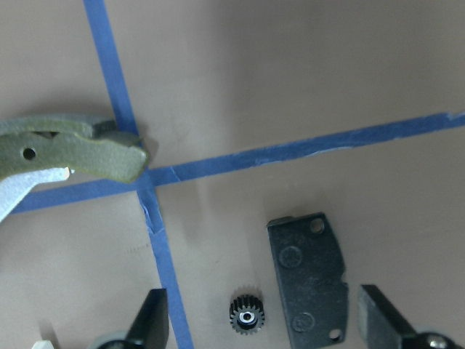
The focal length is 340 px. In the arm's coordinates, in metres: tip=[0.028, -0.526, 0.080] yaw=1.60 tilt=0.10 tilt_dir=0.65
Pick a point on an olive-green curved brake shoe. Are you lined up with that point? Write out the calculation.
Olive-green curved brake shoe: at (80, 148)
Where the gripper would land: (251, 256)
Gap right in the picture ~ -0.085 m
Gap up in the picture ~ 0.072 m
Picture right, in the arm's axes = (cos(yaw), sin(yaw)) = (cos(1.60), sin(1.60)) = (-0.029, 1.000)
Picture up, in the arm's axes = (-sin(yaw), cos(yaw)) = (-1.000, -0.029)
Move = gap right * picture right + gap up * picture up = -0.085 * (-0.029, 1.000) + 0.072 * (-1.000, -0.029) = (-0.070, -0.087) m
New position = tip + move = (0.028, -0.526) + (-0.070, -0.087) = (-0.042, -0.613) m
Distance to move = sqrt((-0.070)**2 + (-0.087)**2) = 0.112 m
Lined up (within 0.02 m)? 0.112 >= 0.02, so no
